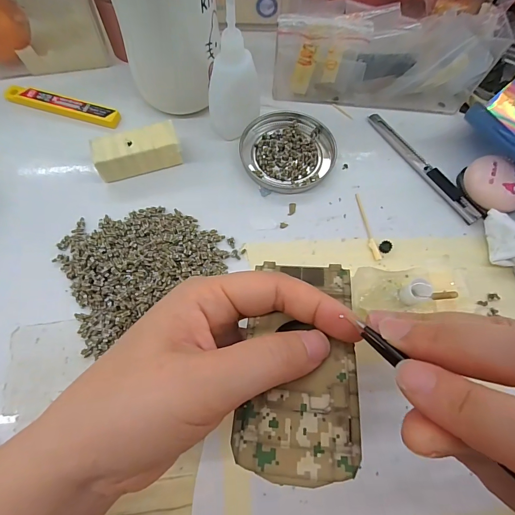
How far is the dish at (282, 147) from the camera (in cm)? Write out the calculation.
Edge pixels: (239, 152), (337, 152)
Actual size across the line of sight ≈ 8.3 cm
Size in the image = 337 − 239 = 98 px
Focal length ≈ 330 px
Depth = focal length × actual size / size in the image = 330 × 8.3 / 98 = 27.9 cm
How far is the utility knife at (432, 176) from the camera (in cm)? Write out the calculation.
Edge pixels: (371, 114), (477, 221)
Actual size across the line of sight ≈ 12.8 cm
Size in the image = √((477 − 371)² + (221 − 114)²) = 151 px
Depth = focal length × actual size / size in the image = 330 × 12.8 / 151 = 28.0 cm
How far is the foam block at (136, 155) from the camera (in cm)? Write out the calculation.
Edge pixels: (93, 162), (179, 141)
Actual size across the line of sight ≈ 7.0 cm
Size in the image = √((179 − 93)² + (162 − 141)²) = 89 px
Depth = focal length × actual size / size in the image = 330 × 7.0 / 89 = 26.0 cm
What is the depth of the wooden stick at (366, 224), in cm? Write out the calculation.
Edge pixels: (355, 195), (379, 260)
Actual size across the line of sight ≈ 5.5 cm
Size in the image = √((379 − 355)² + (260 − 195)²) = 69 px
Depth = focal length × actual size / size in the image = 330 × 5.5 / 69 = 26.3 cm
